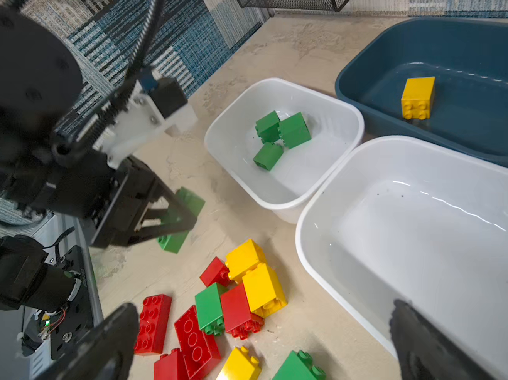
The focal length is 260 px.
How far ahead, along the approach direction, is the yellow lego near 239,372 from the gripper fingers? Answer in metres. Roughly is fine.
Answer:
0.09m.
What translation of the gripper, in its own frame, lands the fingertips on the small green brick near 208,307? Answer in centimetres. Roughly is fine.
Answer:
Left: 6cm, down: 18cm, forward: 14cm.
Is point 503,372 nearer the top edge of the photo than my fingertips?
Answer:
No.
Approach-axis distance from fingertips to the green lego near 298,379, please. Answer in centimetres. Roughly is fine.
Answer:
6cm.
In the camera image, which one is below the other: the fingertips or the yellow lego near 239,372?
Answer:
The yellow lego near 239,372.
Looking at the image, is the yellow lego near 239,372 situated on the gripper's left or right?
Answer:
Left.
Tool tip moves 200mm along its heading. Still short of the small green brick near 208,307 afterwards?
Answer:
No.
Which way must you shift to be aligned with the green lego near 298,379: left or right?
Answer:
Right.
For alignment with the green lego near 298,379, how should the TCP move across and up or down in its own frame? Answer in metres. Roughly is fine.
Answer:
Right: 0.03m, down: 0.16m.
